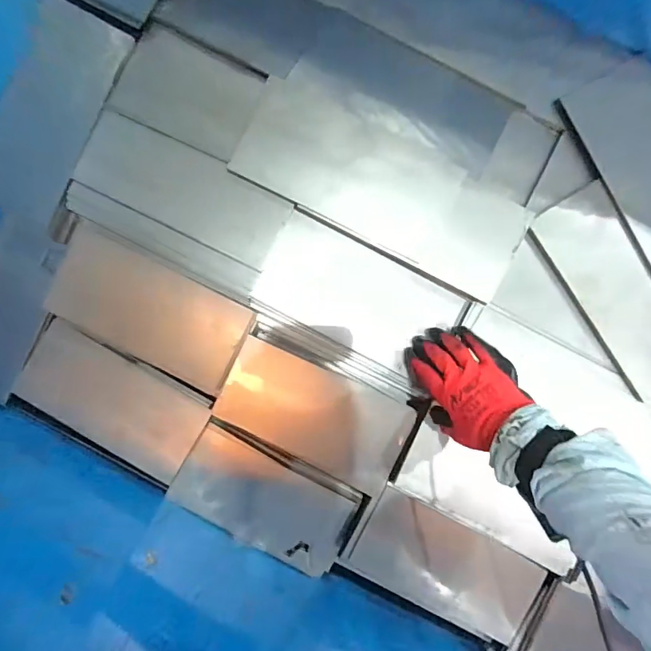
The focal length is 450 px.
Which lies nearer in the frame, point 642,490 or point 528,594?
point 642,490

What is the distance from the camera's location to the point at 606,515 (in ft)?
1.021

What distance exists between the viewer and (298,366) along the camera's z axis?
62.5 cm

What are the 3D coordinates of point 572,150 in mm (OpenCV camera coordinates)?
(305, -216, 555)

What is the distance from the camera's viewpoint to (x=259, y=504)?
26.48 inches

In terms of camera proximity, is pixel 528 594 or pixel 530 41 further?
pixel 528 594

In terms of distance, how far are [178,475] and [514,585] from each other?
0.507 metres

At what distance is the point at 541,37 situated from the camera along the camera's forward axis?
55.4cm

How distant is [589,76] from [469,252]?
275 mm

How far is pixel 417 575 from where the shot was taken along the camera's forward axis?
25.61 inches

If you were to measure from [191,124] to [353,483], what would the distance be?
0.515 metres

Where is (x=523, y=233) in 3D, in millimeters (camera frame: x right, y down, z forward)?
(237, -110, 536)

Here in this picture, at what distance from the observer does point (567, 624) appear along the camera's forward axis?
2.036ft

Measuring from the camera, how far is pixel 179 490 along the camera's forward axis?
2.156 ft

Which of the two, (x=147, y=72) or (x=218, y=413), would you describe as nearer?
(x=147, y=72)

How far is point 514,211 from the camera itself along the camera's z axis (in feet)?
1.757

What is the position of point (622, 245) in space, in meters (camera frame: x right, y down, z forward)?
(0.363, -0.098, 0.548)

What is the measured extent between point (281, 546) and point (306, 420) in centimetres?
20.5

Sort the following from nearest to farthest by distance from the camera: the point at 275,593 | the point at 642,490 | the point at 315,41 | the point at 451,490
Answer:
the point at 642,490, the point at 315,41, the point at 451,490, the point at 275,593

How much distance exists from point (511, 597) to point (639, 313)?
430 mm

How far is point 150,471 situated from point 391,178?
528 mm

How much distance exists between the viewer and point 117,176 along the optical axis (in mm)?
550

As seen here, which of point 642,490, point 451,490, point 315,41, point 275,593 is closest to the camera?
point 642,490
